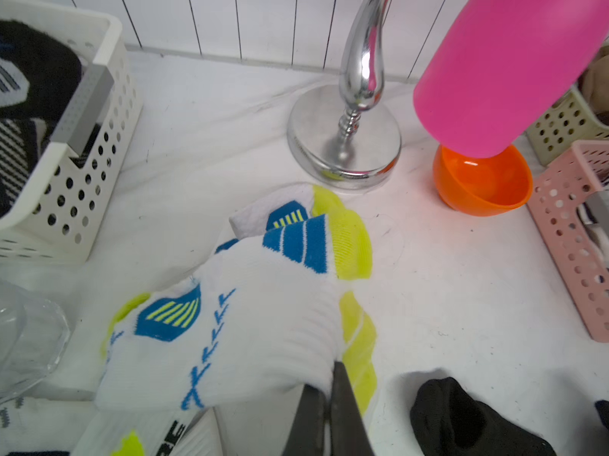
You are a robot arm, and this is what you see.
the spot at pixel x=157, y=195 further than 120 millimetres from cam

yes

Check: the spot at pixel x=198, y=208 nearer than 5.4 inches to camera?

no

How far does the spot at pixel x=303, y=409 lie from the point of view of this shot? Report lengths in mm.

68 millimetres

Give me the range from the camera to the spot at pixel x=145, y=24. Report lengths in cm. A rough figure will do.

36 centimetres

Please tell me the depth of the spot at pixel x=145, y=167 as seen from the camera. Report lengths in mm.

275 millimetres

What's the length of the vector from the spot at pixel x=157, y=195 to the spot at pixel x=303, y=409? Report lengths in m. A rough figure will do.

0.26 metres

